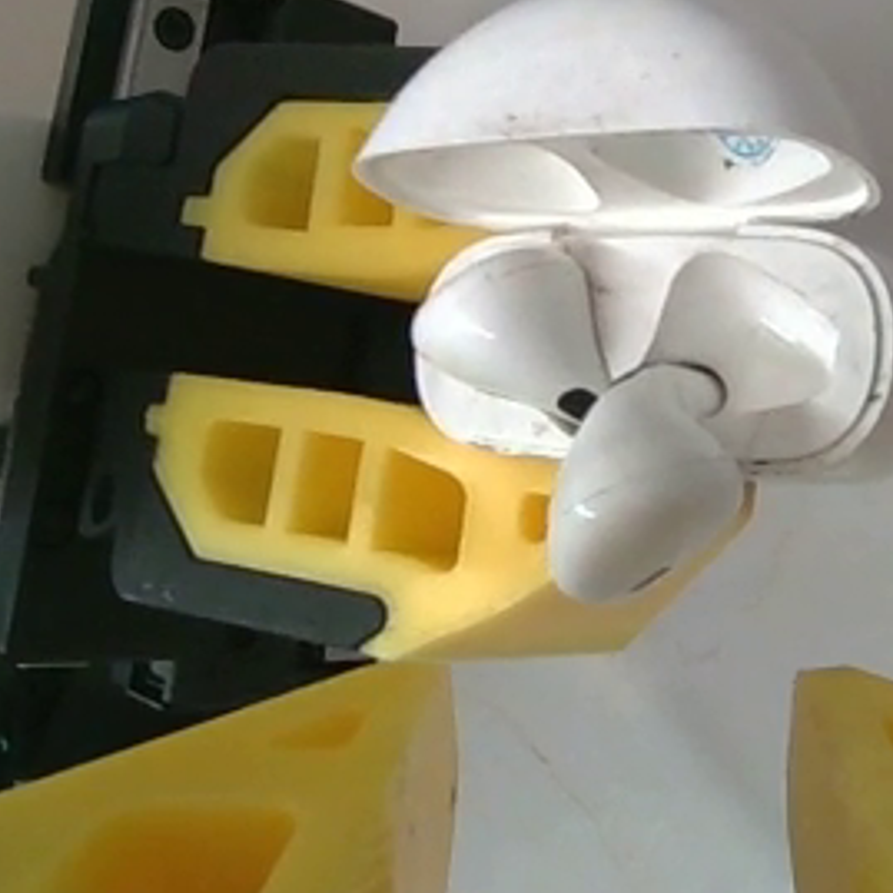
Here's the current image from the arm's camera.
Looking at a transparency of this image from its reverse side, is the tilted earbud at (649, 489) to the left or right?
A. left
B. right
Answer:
A
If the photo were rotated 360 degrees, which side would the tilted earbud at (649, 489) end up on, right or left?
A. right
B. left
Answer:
A
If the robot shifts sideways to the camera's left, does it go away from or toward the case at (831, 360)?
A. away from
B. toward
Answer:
A
